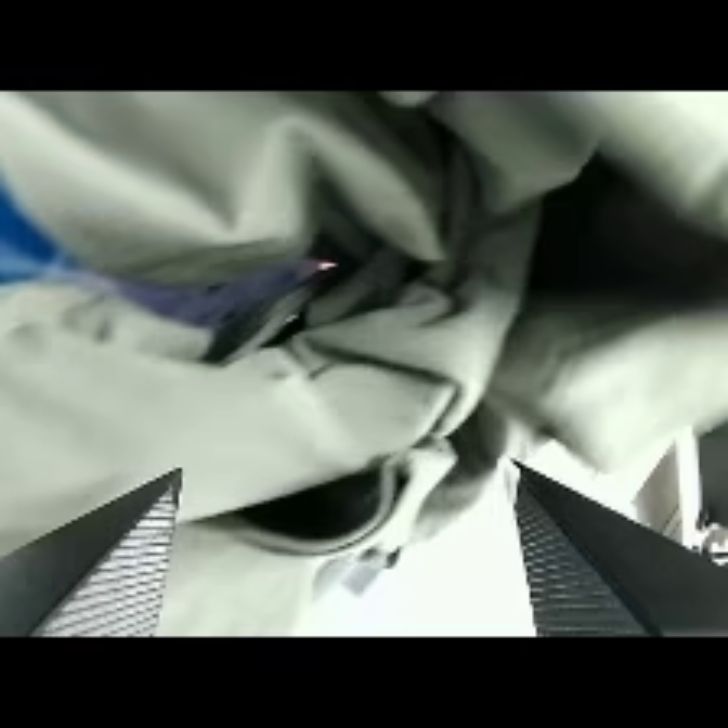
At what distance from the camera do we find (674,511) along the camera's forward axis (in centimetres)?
58.8

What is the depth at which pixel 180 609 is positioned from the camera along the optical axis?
0.867 feet

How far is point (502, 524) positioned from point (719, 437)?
25.1 cm

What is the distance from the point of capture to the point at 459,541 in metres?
0.39

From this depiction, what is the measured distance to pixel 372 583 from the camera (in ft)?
1.14

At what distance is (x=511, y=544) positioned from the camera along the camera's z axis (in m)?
0.43

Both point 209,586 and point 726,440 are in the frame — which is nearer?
point 209,586

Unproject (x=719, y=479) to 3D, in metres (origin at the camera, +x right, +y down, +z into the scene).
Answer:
(0.289, 0.078, 0.594)

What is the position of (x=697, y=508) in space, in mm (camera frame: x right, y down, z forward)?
(281, 104, 614)

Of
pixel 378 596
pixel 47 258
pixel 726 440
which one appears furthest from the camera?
pixel 726 440

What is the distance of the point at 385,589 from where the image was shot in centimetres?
35.7

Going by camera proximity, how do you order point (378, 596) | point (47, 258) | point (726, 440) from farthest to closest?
point (726, 440) → point (378, 596) → point (47, 258)

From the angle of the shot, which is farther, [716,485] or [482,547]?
[716,485]

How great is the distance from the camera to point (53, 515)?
0.22m

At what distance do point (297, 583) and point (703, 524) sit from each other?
44.6cm

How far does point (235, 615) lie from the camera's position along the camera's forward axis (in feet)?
0.93

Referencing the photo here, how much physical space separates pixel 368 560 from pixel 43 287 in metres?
0.20

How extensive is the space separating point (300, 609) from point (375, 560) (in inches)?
1.90

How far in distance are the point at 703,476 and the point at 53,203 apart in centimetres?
54.8

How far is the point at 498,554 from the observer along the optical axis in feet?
1.38

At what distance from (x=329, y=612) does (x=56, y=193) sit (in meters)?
0.21

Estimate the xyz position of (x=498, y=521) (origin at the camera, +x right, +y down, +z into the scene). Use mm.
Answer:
(85, 77, 415)

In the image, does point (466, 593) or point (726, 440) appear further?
point (726, 440)
